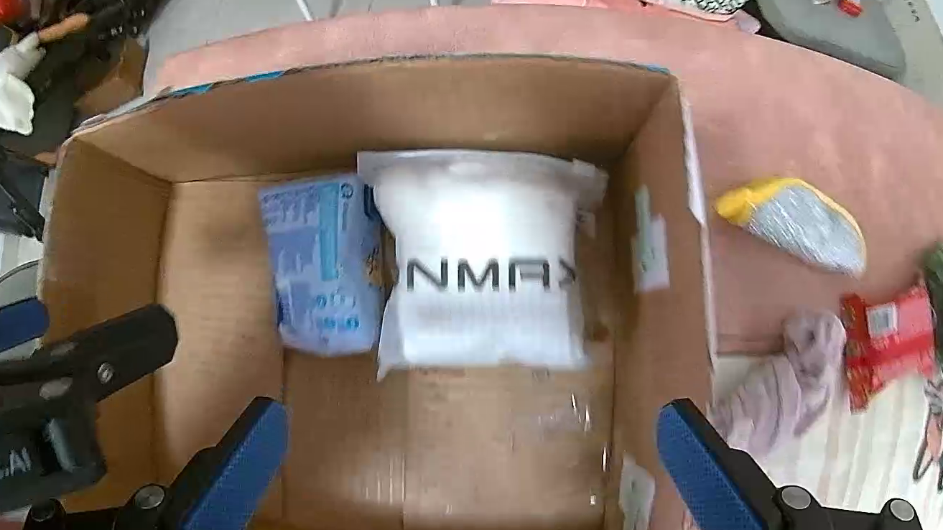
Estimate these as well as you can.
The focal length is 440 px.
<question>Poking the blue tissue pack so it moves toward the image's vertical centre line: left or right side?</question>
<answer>left</answer>
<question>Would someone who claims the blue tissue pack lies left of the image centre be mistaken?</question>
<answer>no</answer>
